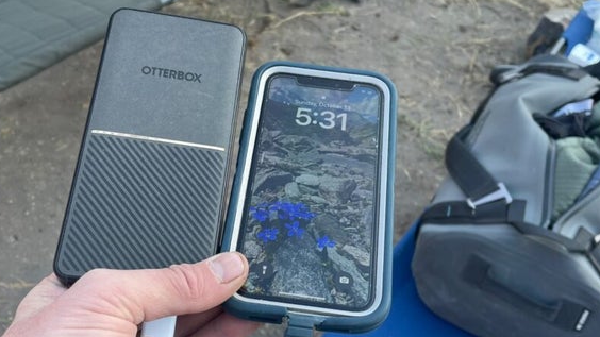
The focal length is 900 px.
What distance is the phone screen from the camera at? Roughly is fine. Answer in a sentence.
Answer: Along the camera's viewing axis, the phone screen is 21 inches out.
Depth of the blue phone case from the viewer? Roughly is fine. Use a full sentence.
Answer: The distance from the camera to the blue phone case comes out to 21 inches.
By what amount is pixel (576, 168) deeper than the otterbox power bank located at (154, 147)? Roughly is fine. Answer in a sentence.
Answer: Seen from the camera, pixel (576, 168) lies further off than the otterbox power bank located at (154, 147) by about 6 inches.
In this picture, how far from the camera is pixel (273, 158)? Roughly is fine. Tell me briefly.
Answer: Pixel (273, 158) appears at a camera distance of 22 inches.
I'd like the distance from the camera to pixel (373, 146). Roughly is fine. Tell me briefly.
Answer: In camera coordinates, pixel (373, 146) has a depth of 22 inches.
Pixel (189, 165) — depth? Roughly is fine. Tell me briefly.
Answer: In camera coordinates, pixel (189, 165) has a depth of 20 inches.
Not the pixel distance, the real one: how far is the blue phone case located at (387, 259) from the otterbox power bank located at (154, 147)? Roughly is fine. Answer in a sentence.
Answer: As the crow flies, the blue phone case located at (387, 259) to the otterbox power bank located at (154, 147) is 6 inches.
